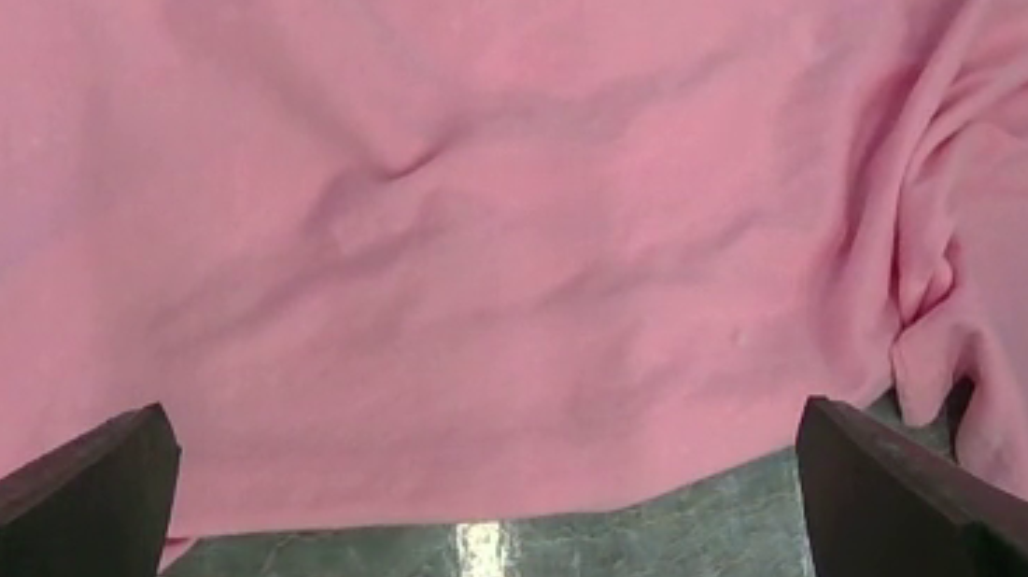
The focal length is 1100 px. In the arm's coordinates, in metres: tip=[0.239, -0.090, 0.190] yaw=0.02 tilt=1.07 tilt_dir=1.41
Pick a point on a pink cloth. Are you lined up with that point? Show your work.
Pink cloth: at (469, 63)
Going straight down, the gripper lands at: (300, 449)
Gap right in the image ≈ 0.051 m
Gap up in the image ≈ 0.121 m
Image right, in the arm's axes = (cos(yaw), sin(yaw)) = (cos(0.02), sin(0.02)) = (1.000, 0.020)
Image up, in the arm's axes = (-sin(yaw), cos(yaw)) = (-0.020, 1.000)
Move = gap right × image right + gap up × image up = 0.051 × (1.000, 0.020) + 0.121 × (-0.020, 1.000) = (0.049, 0.122) m
Target = tip + move = (0.239, -0.090) + (0.049, 0.122) = (0.288, 0.032) m
Length of the move = √(0.049² + 0.122²) = 0.131 m
Lined up (within 0.02 m)? 0.131 ≥ 0.02, so no
